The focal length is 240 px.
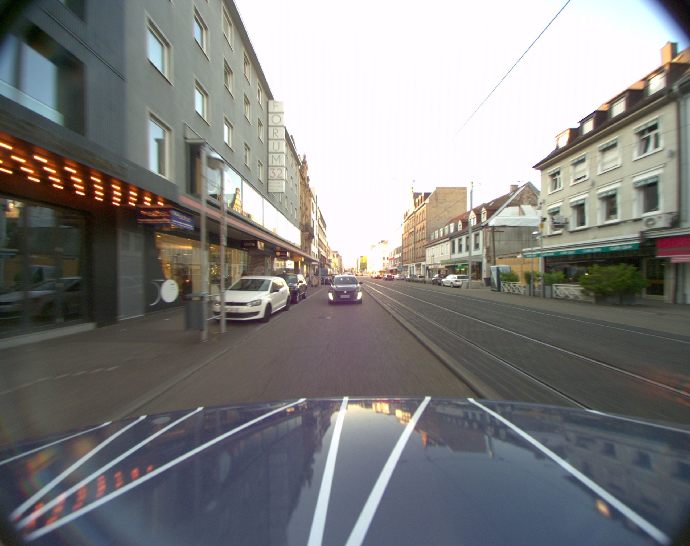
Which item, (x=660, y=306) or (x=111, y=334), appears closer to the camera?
(x=111, y=334)

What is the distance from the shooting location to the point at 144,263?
25.9 ft

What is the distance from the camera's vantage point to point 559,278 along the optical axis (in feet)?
51.9

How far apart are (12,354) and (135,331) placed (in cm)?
209

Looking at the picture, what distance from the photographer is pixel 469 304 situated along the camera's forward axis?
1201 cm

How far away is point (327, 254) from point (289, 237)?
181 ft

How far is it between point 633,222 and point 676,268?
10.6 feet

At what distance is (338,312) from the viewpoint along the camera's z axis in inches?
410

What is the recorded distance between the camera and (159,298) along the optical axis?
27.6 ft

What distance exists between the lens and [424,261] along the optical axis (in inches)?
2046

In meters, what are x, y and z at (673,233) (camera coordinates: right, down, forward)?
(14.71, -1.89, 10.90)

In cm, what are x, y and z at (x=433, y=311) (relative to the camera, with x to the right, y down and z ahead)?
(353, 146, 983)

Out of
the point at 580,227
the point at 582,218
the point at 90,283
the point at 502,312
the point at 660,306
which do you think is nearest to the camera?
the point at 90,283

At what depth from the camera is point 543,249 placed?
1826cm

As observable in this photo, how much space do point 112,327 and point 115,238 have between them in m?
2.50

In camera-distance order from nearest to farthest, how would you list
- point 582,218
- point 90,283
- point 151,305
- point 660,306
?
1. point 90,283
2. point 151,305
3. point 660,306
4. point 582,218

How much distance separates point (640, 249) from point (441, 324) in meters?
15.0

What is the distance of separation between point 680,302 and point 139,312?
23.2 metres

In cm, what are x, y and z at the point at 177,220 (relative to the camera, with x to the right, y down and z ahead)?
(-516, -168, 740)

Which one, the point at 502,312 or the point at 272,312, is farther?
the point at 502,312

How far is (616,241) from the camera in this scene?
1330 centimetres

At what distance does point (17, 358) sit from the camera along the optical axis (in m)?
4.61

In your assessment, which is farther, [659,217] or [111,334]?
[659,217]
